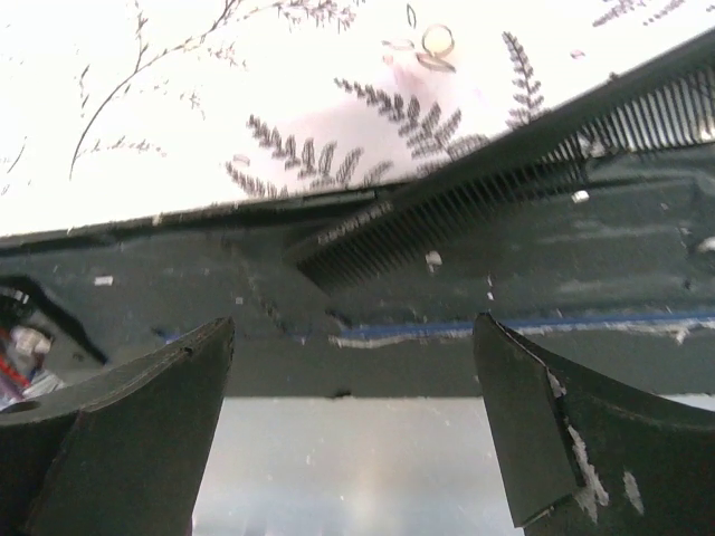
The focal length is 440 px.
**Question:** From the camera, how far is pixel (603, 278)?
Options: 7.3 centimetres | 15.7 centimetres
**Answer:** 15.7 centimetres

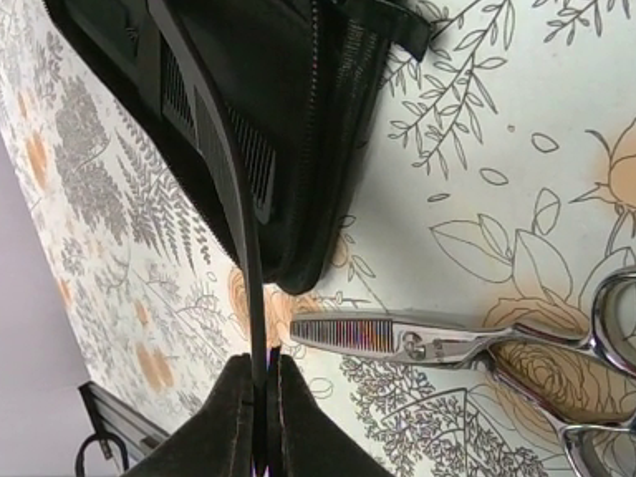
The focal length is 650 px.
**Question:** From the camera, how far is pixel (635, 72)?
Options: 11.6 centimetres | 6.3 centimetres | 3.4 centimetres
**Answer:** 11.6 centimetres

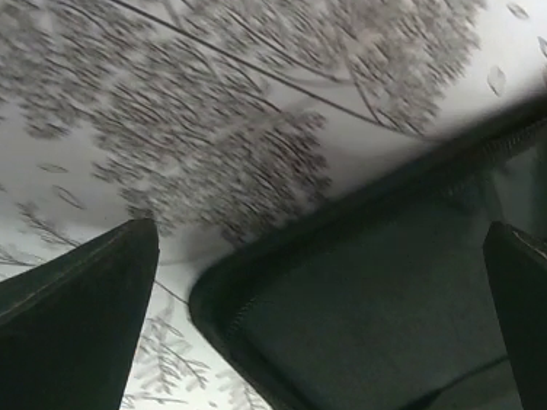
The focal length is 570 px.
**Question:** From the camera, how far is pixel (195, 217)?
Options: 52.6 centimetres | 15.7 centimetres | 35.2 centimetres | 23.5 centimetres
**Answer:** 15.7 centimetres

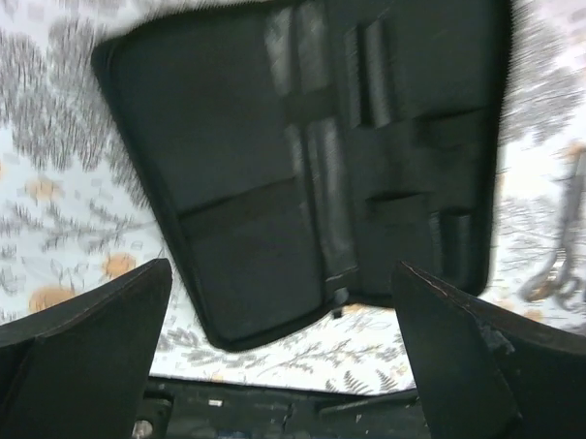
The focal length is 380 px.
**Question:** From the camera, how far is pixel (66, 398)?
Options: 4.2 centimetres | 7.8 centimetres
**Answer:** 7.8 centimetres

